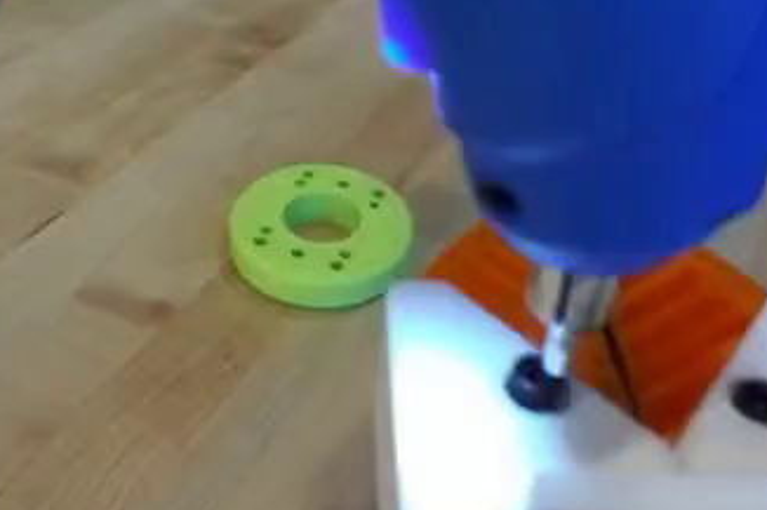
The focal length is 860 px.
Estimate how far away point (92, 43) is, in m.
0.568
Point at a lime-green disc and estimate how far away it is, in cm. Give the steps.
Position in the image: (321, 219)
Edge pixels: (229, 236), (412, 236)
Size in the image = 412 - 229 = 183 px
True size ~ 8.7 cm
Depth = focal length * true size / size in the image = 860 * 8.7 / 183 = 40.9 cm
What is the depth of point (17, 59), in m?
0.545
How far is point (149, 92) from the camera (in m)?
0.526
